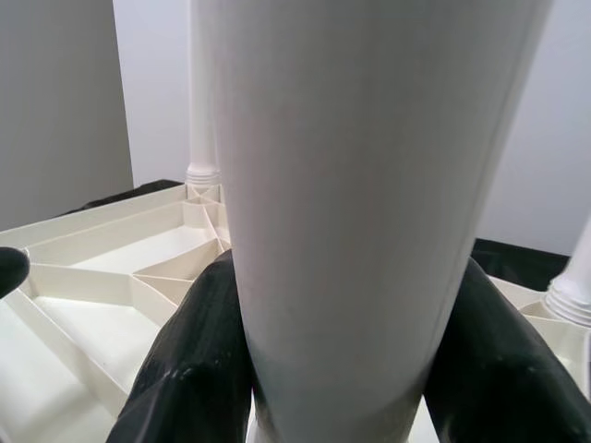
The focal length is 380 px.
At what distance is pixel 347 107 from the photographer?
0.046 meters

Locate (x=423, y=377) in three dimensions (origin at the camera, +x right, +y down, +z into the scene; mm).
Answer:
(22, 28, 63)

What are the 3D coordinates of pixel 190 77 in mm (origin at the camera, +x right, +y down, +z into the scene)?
(-139, -181, 489)

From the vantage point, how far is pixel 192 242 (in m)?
0.447

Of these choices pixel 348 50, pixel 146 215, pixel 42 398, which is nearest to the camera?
pixel 348 50

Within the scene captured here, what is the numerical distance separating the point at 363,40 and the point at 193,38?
0.491 m

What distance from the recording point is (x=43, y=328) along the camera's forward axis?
266 mm

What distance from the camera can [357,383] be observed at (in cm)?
5.7

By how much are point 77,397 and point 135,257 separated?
0.189 meters

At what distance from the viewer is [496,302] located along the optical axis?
0.202ft

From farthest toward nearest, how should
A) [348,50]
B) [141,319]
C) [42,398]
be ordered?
[141,319]
[42,398]
[348,50]

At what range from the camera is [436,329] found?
0.057m

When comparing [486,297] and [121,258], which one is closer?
[486,297]

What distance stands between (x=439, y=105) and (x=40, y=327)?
316 millimetres

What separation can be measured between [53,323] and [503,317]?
0.971 ft

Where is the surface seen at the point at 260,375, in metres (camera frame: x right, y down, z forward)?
(-0.006, 0.027, 0.063)

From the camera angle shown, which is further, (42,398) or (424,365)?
(42,398)

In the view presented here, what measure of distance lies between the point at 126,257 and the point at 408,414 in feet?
1.243

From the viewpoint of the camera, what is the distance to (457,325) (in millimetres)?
59

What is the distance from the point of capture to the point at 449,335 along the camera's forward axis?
0.060m

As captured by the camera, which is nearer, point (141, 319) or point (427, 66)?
point (427, 66)

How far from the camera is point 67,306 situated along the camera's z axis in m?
0.300

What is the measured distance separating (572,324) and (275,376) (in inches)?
13.14
